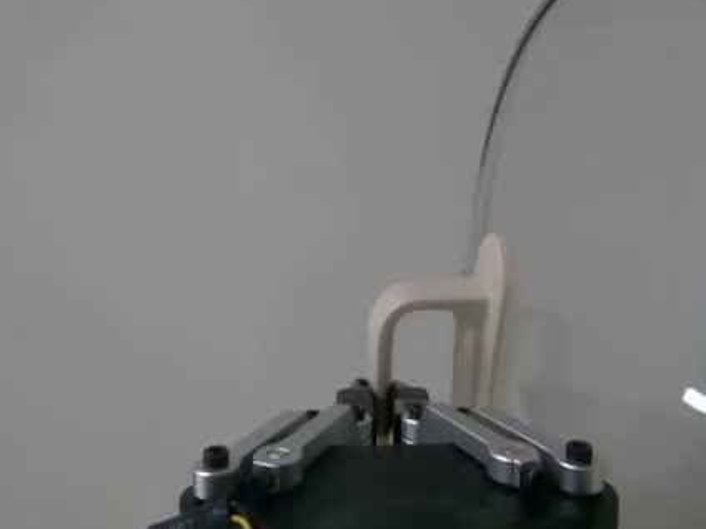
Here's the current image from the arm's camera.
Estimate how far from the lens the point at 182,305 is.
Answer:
56.6 cm
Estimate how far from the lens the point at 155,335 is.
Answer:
58.0 cm
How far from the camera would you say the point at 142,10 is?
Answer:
50.2 cm
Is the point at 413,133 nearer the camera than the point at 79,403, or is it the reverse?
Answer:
the point at 413,133
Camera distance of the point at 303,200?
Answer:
51.9 cm
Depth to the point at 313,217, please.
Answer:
52.2 cm
